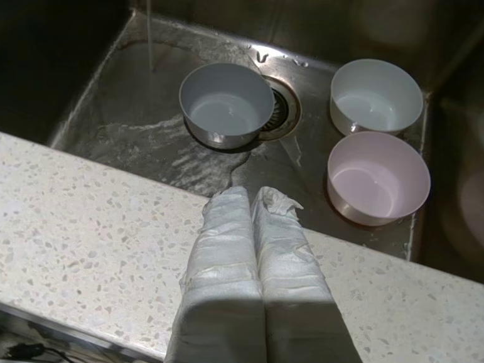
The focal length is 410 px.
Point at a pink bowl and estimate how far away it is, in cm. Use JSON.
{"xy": [380, 179], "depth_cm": 50.9}
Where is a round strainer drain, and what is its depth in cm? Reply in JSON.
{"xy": [279, 126], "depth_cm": 55.3}
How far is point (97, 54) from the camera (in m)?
0.564
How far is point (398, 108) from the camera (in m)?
0.553
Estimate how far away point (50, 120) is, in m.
0.497
